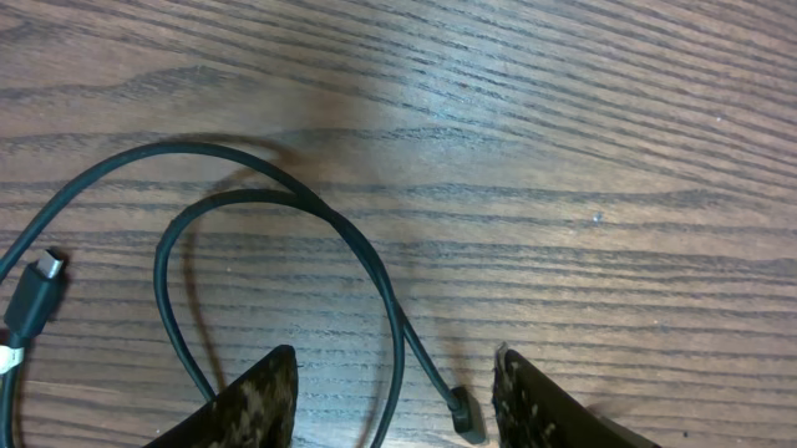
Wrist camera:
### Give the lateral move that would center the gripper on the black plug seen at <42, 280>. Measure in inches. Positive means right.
-4.5

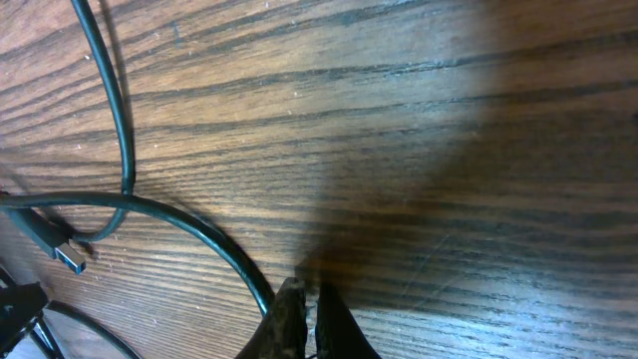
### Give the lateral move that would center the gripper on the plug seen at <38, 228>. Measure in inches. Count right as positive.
-5.1

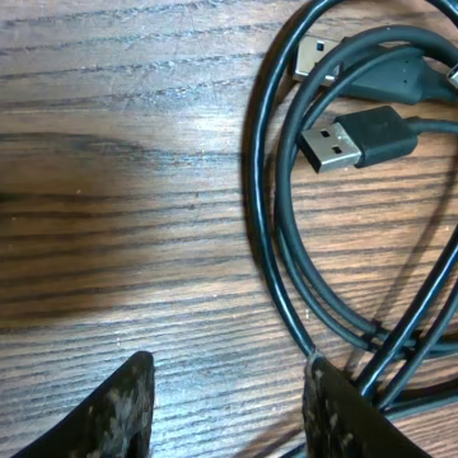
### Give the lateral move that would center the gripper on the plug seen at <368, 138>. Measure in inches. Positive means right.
1.5

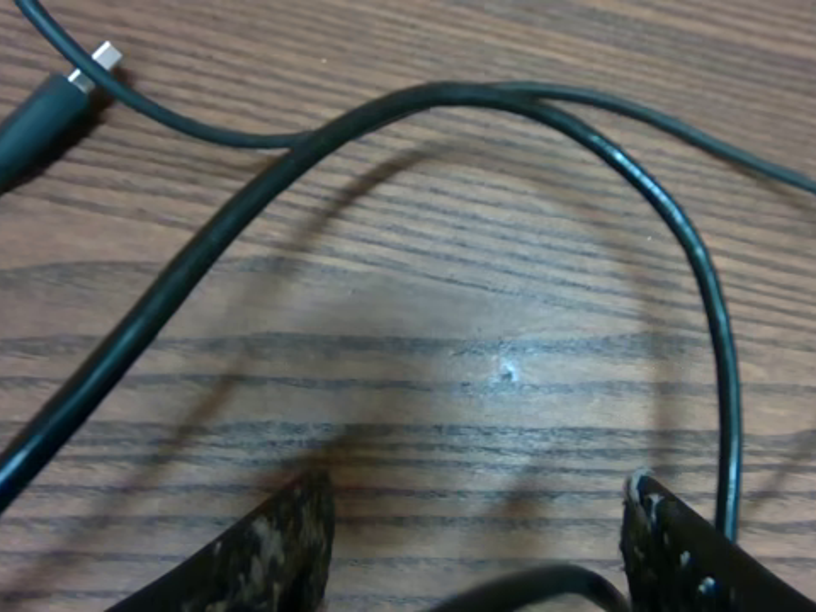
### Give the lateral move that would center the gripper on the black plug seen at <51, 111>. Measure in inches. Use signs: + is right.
-4.0

